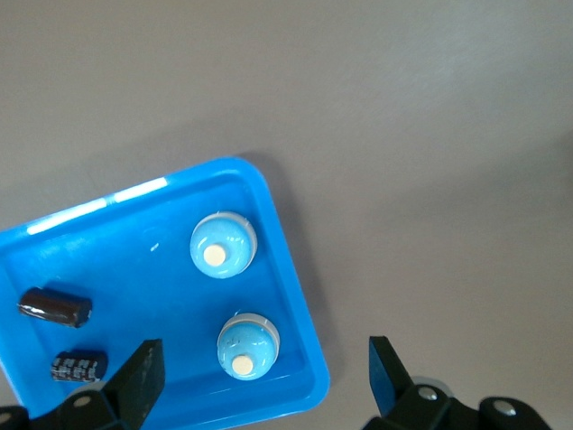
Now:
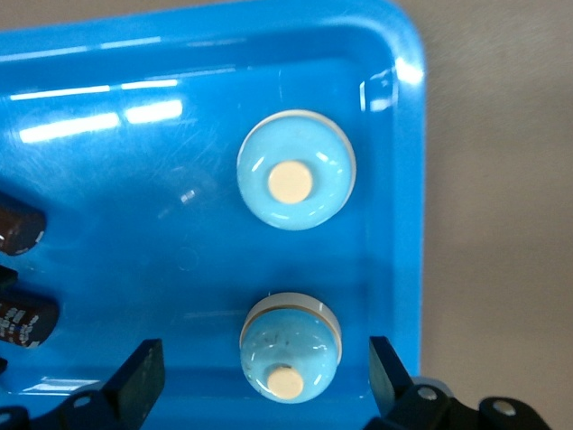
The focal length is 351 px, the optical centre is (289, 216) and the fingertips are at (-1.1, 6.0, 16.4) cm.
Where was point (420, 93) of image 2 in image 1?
[269, 197]
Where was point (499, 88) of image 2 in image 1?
[319, 177]
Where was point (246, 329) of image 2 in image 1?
[219, 341]
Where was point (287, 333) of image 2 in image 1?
[238, 336]
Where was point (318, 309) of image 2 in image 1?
[256, 319]
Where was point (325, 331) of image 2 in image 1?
[263, 331]
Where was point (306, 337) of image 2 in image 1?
[251, 337]
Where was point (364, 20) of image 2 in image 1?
[230, 170]
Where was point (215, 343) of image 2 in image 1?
[206, 357]
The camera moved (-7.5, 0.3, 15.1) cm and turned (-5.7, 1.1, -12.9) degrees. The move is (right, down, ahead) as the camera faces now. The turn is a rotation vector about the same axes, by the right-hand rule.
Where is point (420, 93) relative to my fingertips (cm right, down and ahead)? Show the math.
Same point in image 1: (269, 197)
Lens distortion: small
With the camera's turn undone = (269, 197) rotated by (5.7, -1.1, 12.9) degrees = (271, 157)
Shift in x = 271 - 420 = -149 px
Pixels from centre = 271 - 289 = -18 px
Depth = (focal length * move right - pixels from centre * move ahead) / shift = (351 * (-7.5) - (-18) * 15.1) / (-149) = (-2632.5 - (-271.8)) / (-149) = -2360.7 / (-149) = 15.8 cm
Right of the camera = (x - centre x) * depth / focal length = (420 - 289) * 15.8 / 351 = 5.9 cm
Down from the camera = (y - centre y) * depth / focal length = (93 - 216) * 15.8 / 351 = -5.5 cm
From the fingertips = (right, down, depth) - fingertips = (5.9, -5.5, 15.8) - (-1.1, 6.0, 16.4) = (7.0, -11.5, -0.6) cm
Would closing now pinch that exact spot? no
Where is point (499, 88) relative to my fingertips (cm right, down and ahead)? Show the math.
Same point in image 1: (319, 177)
Lens distortion: small
With the camera's turn undone = (319, 177) rotated by (5.7, -1.1, 12.9) degrees = (325, 149)
Shift in x = 325 - 499 = -174 px
Pixels from centre = 325 - 289 = 36 px
Depth = (focal length * move right - pixels from centre * move ahead) / shift = (351 * (-7.5) - 36 * 15.1) / (-174) = (-2632.5 - 543.6) / (-174) = -3176.1 / (-174) = 18.3 cm
Right of the camera ~ 11.2 cm
Down from the camera ~ -6.8 cm
From the fingertips = (right, down, depth) - fingertips = (11.2, -6.8, 18.3) - (-1.1, 6.0, 16.4) = (12.3, -12.8, 1.9) cm
Would closing now pinch that exact spot? no
